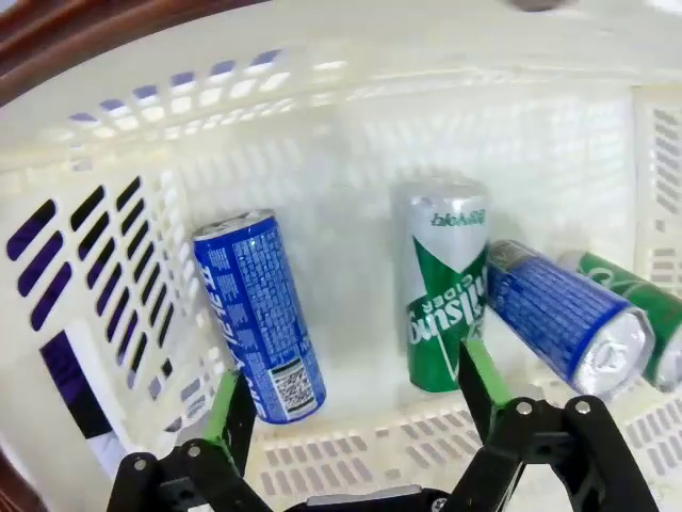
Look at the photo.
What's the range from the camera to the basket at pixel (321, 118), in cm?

22.8 centimeters

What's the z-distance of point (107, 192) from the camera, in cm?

14.9 centimeters

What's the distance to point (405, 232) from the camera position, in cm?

23.2 centimeters

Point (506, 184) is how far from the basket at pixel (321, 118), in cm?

13.5 centimeters

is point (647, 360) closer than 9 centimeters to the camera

no

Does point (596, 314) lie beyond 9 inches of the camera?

no

